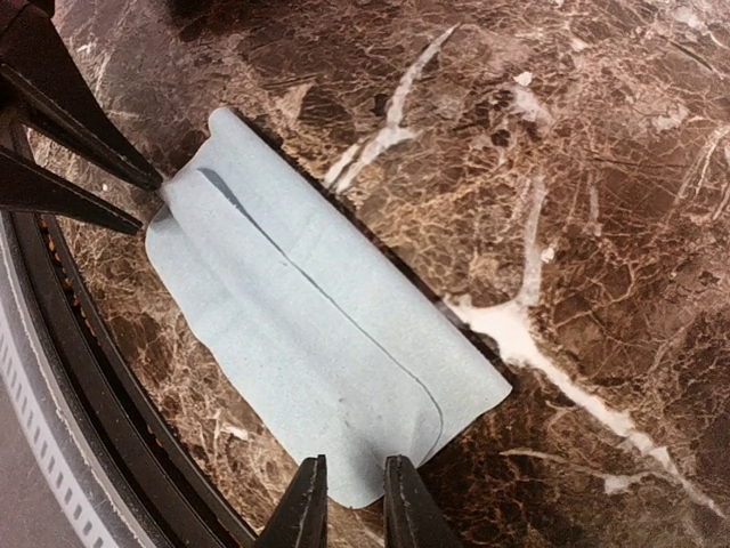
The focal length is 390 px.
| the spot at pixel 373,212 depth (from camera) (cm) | 11 |
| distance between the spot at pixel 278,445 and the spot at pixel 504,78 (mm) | 137 |
